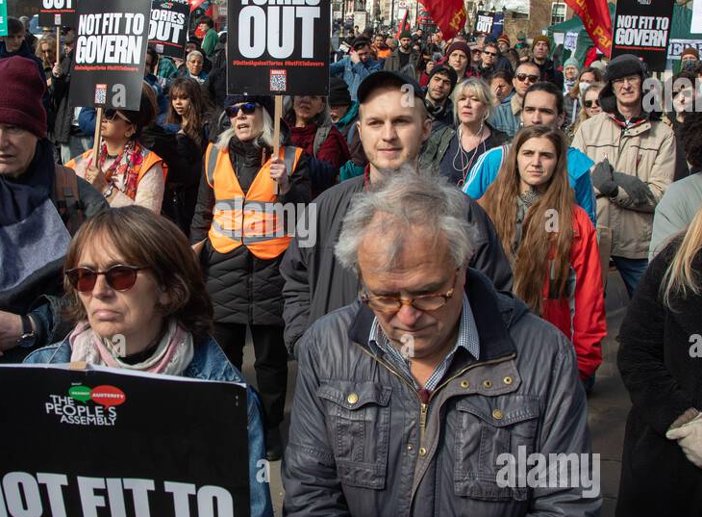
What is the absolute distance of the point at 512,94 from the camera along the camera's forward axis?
9.92 m

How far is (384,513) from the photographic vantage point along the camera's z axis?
204cm

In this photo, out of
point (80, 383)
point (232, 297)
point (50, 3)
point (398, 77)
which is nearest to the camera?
point (80, 383)

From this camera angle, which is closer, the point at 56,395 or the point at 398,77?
the point at 56,395

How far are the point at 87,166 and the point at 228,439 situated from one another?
3616 mm

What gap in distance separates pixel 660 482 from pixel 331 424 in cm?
138

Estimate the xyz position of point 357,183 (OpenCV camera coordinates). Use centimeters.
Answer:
(2, -31, 360)

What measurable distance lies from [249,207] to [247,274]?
1.18ft

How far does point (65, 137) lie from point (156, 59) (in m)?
3.73

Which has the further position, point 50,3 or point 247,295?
point 50,3

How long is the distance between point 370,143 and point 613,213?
106 inches

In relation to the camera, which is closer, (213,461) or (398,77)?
(213,461)

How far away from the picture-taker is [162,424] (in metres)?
1.66

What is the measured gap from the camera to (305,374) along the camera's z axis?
2.11 metres

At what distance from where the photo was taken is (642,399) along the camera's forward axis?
295 centimetres

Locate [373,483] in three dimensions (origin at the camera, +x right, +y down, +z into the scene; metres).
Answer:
(0.05, 0.52, 2.01)

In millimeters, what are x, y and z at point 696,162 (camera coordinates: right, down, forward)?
(1621, -453, 4286)

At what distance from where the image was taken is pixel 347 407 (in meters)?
2.02

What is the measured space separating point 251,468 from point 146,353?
0.52 metres

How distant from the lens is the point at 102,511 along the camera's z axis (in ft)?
5.62

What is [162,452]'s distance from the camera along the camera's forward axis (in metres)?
1.68

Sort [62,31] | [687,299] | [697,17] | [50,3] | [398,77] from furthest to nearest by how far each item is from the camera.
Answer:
1. [62,31]
2. [50,3]
3. [697,17]
4. [398,77]
5. [687,299]

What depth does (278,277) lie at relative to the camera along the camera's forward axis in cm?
453
